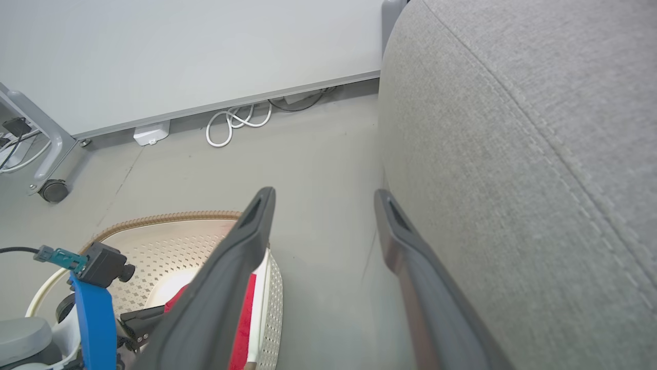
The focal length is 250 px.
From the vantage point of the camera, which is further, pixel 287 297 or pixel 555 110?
pixel 287 297

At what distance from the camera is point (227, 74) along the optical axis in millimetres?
608

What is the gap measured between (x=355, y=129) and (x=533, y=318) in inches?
22.19

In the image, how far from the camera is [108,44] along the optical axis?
52.6 cm

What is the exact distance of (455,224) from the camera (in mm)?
157

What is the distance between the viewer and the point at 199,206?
1.828 feet

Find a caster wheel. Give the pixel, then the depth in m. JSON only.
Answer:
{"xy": [53, 190], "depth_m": 0.628}

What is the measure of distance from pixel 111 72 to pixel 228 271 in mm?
759

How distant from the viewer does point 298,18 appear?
527 millimetres

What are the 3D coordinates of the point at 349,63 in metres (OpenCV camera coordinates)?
(0.058, -0.296, 0.618)

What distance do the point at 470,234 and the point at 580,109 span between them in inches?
3.11

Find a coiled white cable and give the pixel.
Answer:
(236, 123)

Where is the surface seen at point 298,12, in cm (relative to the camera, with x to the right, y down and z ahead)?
(-5.8, -35.9, 51.9)

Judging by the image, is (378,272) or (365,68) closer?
(378,272)

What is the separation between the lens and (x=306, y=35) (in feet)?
1.82

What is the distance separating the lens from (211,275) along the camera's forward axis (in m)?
0.07

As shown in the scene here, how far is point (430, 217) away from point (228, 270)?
166 mm

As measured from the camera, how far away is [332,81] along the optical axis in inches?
25.60

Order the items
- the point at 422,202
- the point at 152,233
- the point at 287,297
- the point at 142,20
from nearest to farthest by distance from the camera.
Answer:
the point at 422,202
the point at 152,233
the point at 287,297
the point at 142,20
